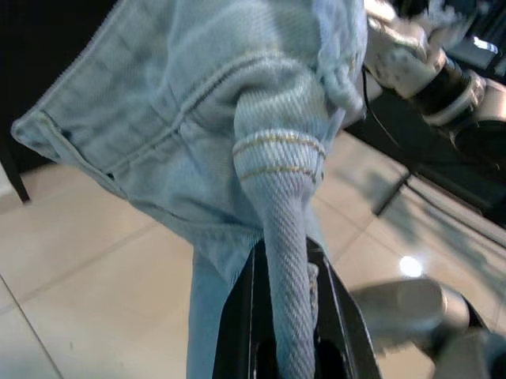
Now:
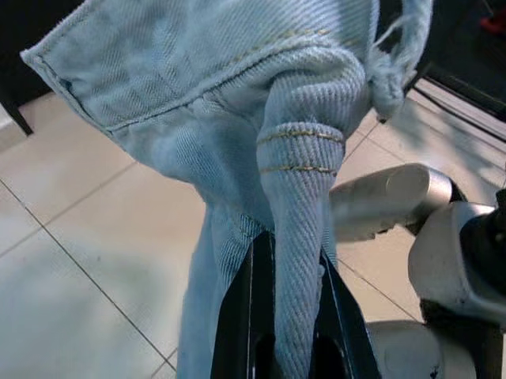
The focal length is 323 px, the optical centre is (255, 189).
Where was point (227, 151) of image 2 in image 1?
moved
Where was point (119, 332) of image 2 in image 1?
out of view
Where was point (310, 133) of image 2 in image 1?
moved
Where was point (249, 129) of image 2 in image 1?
moved
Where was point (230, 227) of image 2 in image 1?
moved
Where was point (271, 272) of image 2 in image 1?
on the gripper
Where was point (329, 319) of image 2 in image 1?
on the gripper
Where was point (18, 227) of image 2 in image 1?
out of view
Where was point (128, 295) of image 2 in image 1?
out of view
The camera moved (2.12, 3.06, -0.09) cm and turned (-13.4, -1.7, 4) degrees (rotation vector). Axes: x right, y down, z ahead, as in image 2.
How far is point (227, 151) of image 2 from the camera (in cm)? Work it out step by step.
Match in image 1: it moved, so can't triangulate
Depth by eye ≈ 10.0 cm
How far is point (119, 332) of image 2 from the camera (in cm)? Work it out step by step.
Match in image 1: out of view, so can't triangulate
Depth by eye ≈ 85.2 cm
